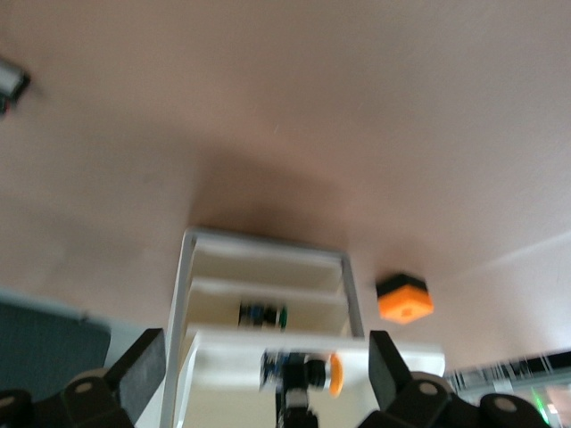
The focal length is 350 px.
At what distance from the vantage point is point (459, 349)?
1.088m

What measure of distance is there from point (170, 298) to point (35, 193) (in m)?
0.353

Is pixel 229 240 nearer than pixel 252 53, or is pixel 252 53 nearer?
pixel 252 53

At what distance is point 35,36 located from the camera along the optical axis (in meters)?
0.305

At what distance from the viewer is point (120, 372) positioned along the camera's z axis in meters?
0.115

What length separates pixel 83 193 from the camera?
0.470 metres

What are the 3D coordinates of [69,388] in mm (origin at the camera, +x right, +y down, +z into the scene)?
(-66, 51, 103)

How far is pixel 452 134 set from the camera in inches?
15.97

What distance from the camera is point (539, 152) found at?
1.415 ft

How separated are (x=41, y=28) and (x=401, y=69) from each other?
330mm

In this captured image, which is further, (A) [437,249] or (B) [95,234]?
(A) [437,249]

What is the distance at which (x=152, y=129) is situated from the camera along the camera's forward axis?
0.390 metres

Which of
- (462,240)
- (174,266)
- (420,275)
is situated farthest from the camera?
(420,275)

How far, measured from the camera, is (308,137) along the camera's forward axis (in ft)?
1.327

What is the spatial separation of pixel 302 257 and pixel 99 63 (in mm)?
389

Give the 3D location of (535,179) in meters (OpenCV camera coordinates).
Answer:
(0.341, -0.053, 0.472)

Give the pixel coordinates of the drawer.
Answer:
(224,348)

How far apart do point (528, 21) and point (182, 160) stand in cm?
38.1
